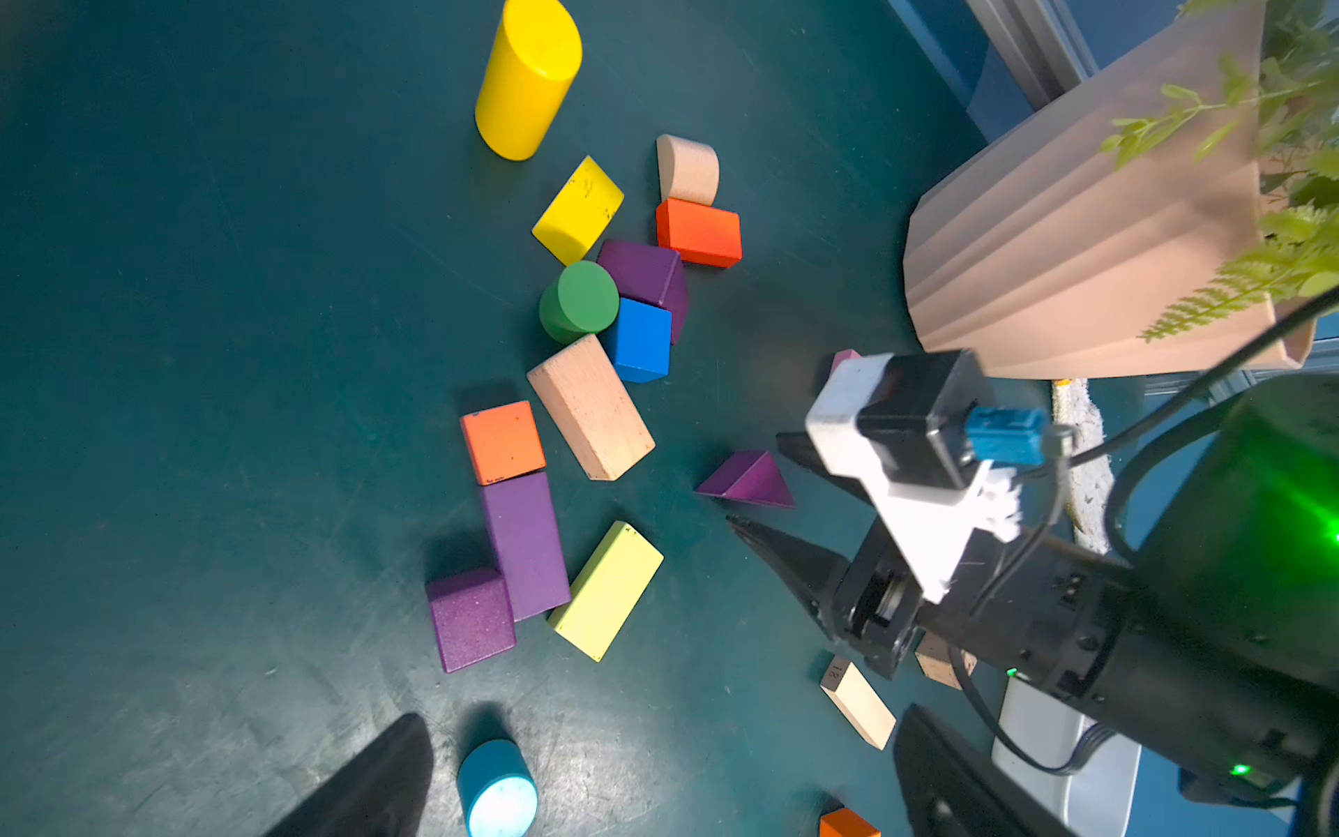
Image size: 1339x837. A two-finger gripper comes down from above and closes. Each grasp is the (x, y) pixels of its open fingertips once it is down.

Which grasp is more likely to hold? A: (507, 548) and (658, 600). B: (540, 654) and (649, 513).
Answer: B

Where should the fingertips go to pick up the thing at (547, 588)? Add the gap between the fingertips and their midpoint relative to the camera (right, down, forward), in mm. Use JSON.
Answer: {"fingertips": [[407, 649], [574, 511]], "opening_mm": 88, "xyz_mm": [-74, 51, 215]}

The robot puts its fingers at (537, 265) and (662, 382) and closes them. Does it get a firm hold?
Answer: Yes

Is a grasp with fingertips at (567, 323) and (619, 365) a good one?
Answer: No

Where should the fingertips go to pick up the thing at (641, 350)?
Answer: [[522, 289], [656, 393]]

